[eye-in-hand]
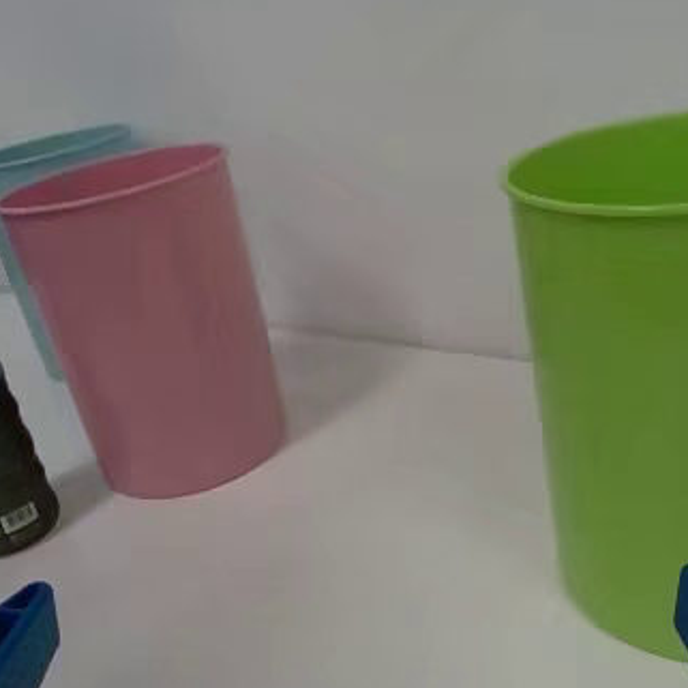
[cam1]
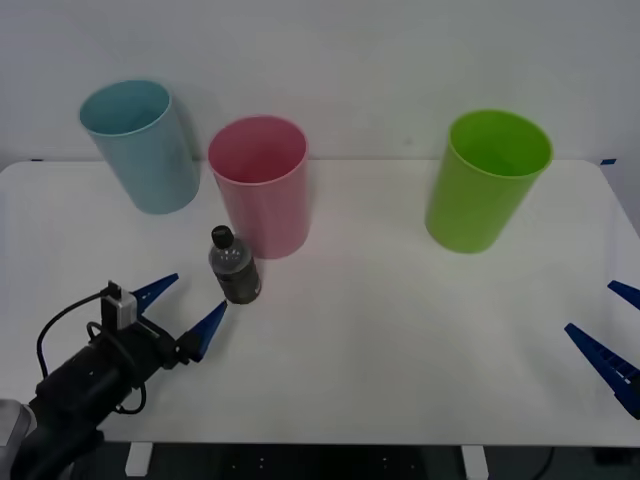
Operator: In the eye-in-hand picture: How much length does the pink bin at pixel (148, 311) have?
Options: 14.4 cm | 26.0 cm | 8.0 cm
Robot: 26.0 cm
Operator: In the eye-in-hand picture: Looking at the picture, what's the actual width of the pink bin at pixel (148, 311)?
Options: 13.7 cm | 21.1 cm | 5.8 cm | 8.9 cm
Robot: 13.7 cm
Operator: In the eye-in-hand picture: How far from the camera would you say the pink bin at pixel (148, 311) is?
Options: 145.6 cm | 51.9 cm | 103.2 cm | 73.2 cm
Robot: 51.9 cm
